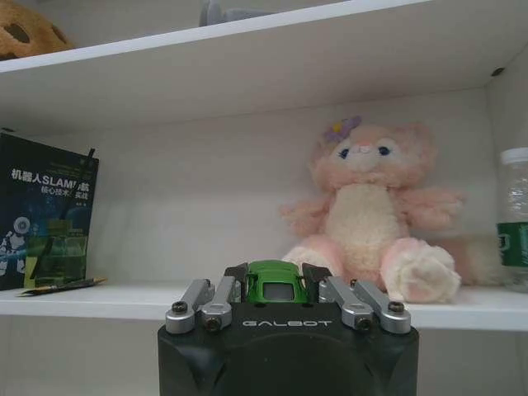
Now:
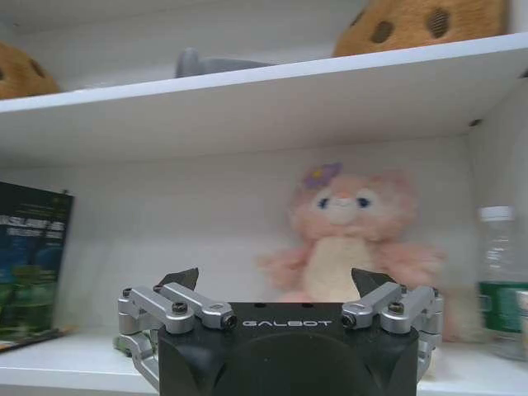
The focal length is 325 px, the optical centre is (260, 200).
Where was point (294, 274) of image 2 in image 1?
[316, 220]
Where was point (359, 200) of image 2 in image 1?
[380, 149]
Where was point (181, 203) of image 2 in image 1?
[203, 162]
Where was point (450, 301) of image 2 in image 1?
[470, 246]
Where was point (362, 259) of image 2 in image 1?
[383, 204]
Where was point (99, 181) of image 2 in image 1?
[122, 143]
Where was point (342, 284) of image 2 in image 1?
[364, 226]
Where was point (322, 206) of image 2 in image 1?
[343, 156]
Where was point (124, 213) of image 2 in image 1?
[147, 173]
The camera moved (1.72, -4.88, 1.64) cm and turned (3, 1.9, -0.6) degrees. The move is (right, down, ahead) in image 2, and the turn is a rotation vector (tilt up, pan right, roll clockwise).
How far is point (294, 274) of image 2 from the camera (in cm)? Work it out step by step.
In image 1: (316, 220)
Lens distortion: small
With the camera's turn undone = (316, 220) rotated by (-3, -1.9, 0.6) degrees = (305, 238)
Disparity in y = 238 - 274 = -36 px
Pixels from centre = 238 - 200 = 38 px
Depth = (focal length * move down - pixels from centre * move ahead) / disparity = (325 * (-4.88) - 38 * 1.64) / (-36) = (-1586 - 62.32) / (-36) = -1648.32 / (-36) = 45.8 cm
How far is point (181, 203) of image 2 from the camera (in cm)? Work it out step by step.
In image 1: (203, 162)
Lens distortion: small
With the camera's turn undone = (203, 162) rotated by (-3, -1.9, 0.6) degrees = (192, 178)
Disparity in y = 178 - 203 = -25 px
Pixels from centre = 178 - 200 = -22 px
Depth = (focal length * move down - pixels from centre * move ahead) / disparity = (325 * (-4.88) - (-22) * 1.64) / (-25) = (-1586 - (-36.08)) / (-25) = -1549.92 / (-25) = 62.0 cm
